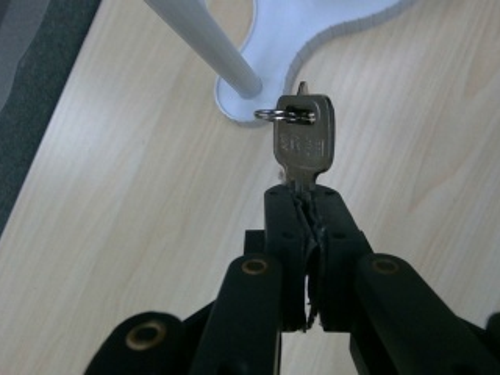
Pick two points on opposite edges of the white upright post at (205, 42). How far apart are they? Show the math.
True span ≈ 1.9 cm
Edge pixels: (196, 52), (219, 29)
Span in pixels = √((219 − 196)² + (52 − 29)²) = 33 px
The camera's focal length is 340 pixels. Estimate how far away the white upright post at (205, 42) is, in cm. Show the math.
Depth = focal length × true span ÷ span in pixels = 340 × 1.9 ÷ 33 = 19.6 cm
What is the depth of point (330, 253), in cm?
7.8
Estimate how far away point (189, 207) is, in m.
0.29
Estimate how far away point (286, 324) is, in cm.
7.9
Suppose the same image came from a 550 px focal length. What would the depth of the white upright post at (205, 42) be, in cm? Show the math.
Depth = focal length × true span ÷ span in pixels = 550 × 1.9 ÷ 33 = 31.7 cm
